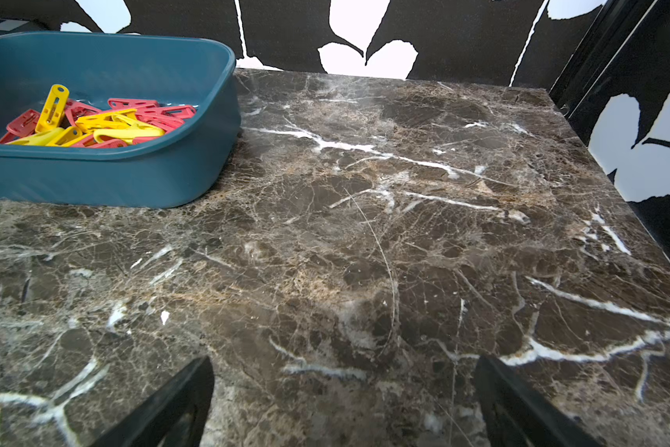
Question: Would it be wrong to say the red clothespin near (x=121, y=103) is in the left half of the picture?
Answer: No

Question: Is the pixel column number of the shallow teal plastic storage box near (x=157, y=173) higher than that of the image's centre column?
Answer: No

Question: If the red clothespin near (x=121, y=103) were moved farther out on its current side of the gripper, which way would it go in the image, left or right?
Answer: Left

